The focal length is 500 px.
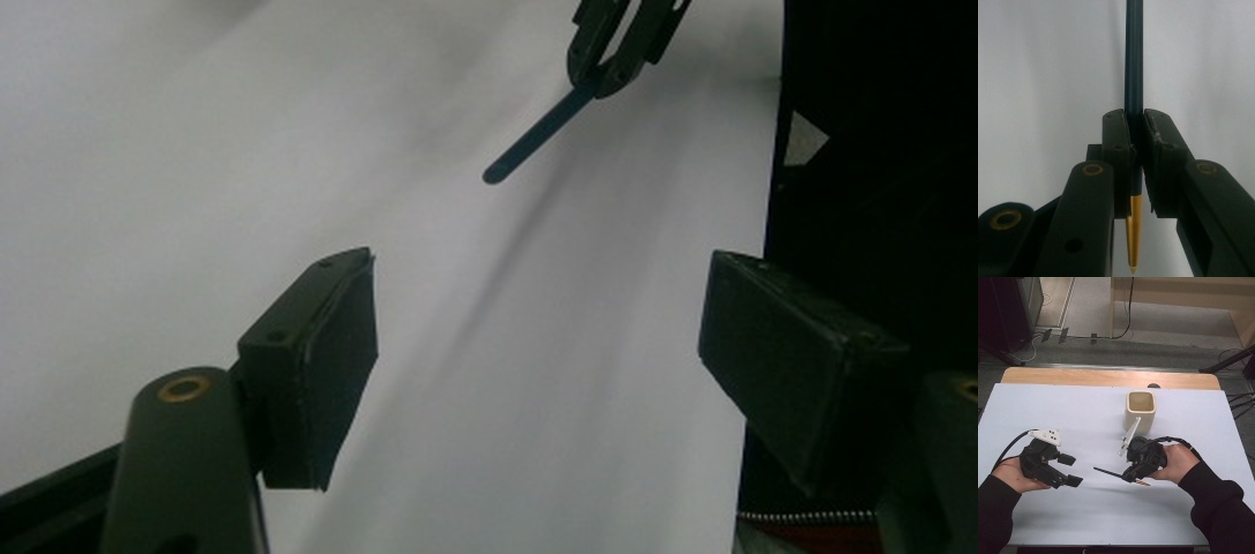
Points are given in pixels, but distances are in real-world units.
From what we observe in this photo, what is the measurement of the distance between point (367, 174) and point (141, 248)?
0.085 metres

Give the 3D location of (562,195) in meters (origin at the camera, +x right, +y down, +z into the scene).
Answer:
(0.035, -0.040, 0.243)

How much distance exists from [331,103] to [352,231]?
63 millimetres

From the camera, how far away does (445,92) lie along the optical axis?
24.2 centimetres

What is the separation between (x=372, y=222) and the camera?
202mm

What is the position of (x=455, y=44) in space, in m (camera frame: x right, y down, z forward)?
(-0.017, -0.120, 0.257)

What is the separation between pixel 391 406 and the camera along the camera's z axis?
17.6 cm

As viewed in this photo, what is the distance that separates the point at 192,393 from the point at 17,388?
124 millimetres

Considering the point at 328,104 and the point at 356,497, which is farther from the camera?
the point at 328,104

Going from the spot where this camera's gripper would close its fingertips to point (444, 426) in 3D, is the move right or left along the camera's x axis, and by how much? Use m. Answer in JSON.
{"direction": "left", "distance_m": 0.026}

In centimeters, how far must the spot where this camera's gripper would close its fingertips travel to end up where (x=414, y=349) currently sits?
8.8

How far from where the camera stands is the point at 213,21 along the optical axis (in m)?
0.213

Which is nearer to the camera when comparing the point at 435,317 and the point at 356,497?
the point at 356,497

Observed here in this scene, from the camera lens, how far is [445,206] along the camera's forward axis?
0.713 feet

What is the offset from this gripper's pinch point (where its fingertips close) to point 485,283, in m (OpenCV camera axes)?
(-0.011, 0.000, 0.098)

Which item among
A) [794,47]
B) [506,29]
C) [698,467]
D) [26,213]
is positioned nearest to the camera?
[26,213]

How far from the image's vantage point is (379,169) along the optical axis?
0.698 feet

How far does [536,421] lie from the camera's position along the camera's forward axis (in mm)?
193

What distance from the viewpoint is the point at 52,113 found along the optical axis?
175 mm

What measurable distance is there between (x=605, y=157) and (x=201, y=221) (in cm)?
19.0

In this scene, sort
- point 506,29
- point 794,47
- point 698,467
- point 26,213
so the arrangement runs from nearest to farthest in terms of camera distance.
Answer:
point 26,213, point 698,467, point 506,29, point 794,47

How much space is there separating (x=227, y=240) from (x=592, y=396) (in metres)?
0.152

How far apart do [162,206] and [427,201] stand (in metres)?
0.098

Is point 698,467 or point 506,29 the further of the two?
point 506,29

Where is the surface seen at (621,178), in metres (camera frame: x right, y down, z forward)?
(0.069, -0.052, 0.262)

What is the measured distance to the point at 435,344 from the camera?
191 mm

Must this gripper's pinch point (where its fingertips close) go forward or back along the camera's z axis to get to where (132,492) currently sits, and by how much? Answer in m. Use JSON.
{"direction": "back", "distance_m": 0.062}
